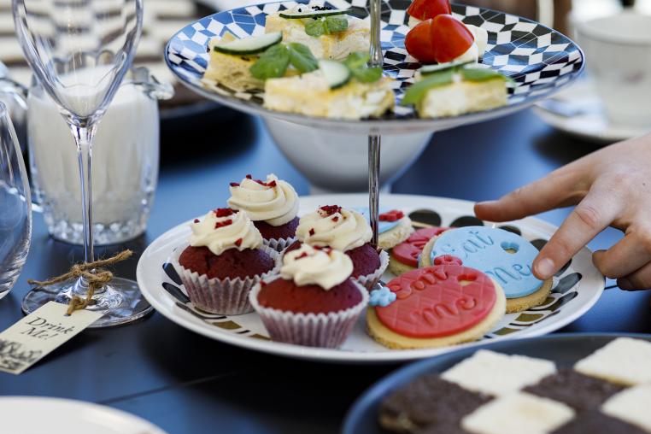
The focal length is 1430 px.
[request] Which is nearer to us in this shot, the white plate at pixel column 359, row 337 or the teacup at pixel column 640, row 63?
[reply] The white plate.
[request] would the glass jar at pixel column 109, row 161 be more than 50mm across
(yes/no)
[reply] Yes.
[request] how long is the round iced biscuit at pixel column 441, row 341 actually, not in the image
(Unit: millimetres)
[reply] 73mm.
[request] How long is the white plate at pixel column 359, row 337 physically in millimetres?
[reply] 263mm.
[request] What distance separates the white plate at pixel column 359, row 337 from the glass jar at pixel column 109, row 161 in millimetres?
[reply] 237mm.
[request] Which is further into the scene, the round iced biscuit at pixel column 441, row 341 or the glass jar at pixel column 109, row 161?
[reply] The glass jar.
